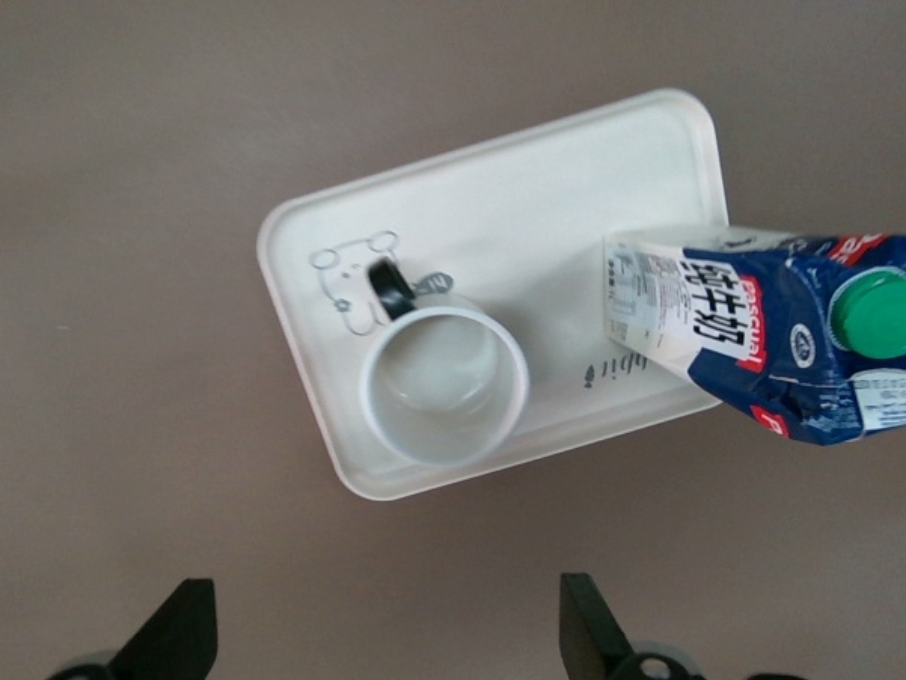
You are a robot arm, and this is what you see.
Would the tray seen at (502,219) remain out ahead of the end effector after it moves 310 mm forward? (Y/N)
N
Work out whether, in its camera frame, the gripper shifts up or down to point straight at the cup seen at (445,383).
In the picture, up.
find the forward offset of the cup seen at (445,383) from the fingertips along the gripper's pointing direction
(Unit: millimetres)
The cup seen at (445,383): 259 mm.
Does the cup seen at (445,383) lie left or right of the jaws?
Should be right.
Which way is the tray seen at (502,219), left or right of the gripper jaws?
Easy: right.
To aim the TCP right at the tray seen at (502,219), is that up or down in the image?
Head up to aim at the tray seen at (502,219).
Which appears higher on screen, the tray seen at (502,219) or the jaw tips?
In the picture, the tray seen at (502,219) appears higher than the jaw tips.
